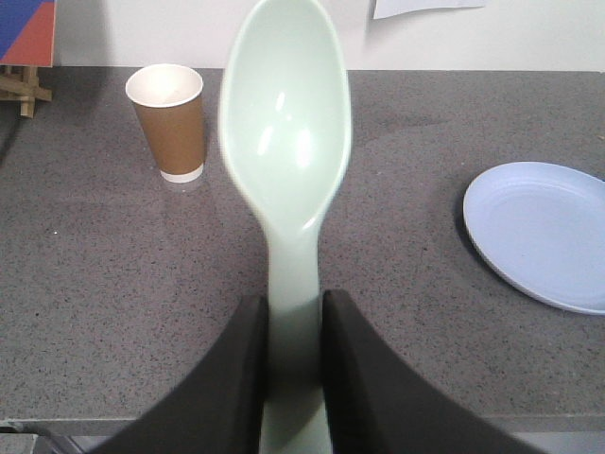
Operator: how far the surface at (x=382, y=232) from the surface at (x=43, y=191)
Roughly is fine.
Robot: approx. 0.43 meters
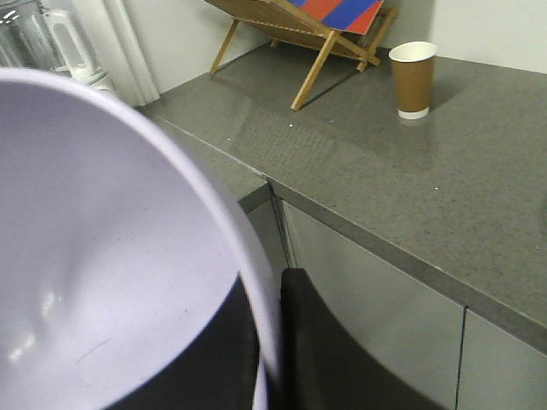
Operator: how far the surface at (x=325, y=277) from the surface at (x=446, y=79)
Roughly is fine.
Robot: approx. 0.54 meters
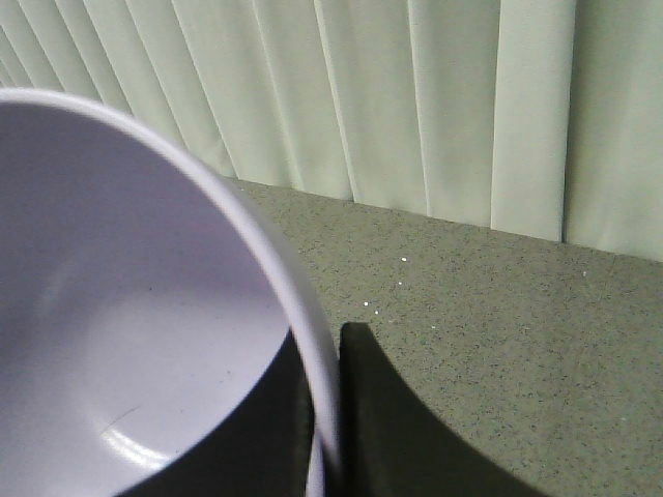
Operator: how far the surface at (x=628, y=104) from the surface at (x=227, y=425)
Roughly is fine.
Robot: approx. 0.61 meters
